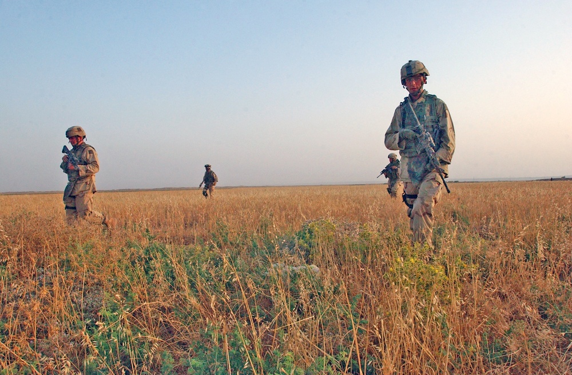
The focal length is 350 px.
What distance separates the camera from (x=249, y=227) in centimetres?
627

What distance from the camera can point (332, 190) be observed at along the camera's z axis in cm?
2877

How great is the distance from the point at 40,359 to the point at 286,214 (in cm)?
666

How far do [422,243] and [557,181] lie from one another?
46.9m

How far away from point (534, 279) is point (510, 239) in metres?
1.43

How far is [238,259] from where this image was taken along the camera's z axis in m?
3.92

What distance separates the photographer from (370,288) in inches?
123

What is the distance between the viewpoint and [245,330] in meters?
2.66

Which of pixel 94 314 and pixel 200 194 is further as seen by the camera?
pixel 200 194

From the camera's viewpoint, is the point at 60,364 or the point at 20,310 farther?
the point at 20,310

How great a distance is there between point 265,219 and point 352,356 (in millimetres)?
4547

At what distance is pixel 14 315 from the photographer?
9.95 feet

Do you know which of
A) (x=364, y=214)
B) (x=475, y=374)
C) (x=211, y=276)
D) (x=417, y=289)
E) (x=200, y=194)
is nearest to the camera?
(x=475, y=374)

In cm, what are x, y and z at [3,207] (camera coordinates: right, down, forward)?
(-1078, 77, 1348)

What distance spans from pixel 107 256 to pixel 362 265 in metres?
2.92

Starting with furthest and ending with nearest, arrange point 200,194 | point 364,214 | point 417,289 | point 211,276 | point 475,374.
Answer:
1. point 200,194
2. point 364,214
3. point 211,276
4. point 417,289
5. point 475,374

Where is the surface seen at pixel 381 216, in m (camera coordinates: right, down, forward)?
(2.15, 0.65, 7.95)

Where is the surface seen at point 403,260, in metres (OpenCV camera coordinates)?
(1.10, 0.69, 3.30)

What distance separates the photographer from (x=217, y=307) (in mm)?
2947

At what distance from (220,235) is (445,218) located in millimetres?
4612

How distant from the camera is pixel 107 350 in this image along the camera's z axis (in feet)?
8.23

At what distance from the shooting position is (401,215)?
7.34 meters

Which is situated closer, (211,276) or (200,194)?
(211,276)
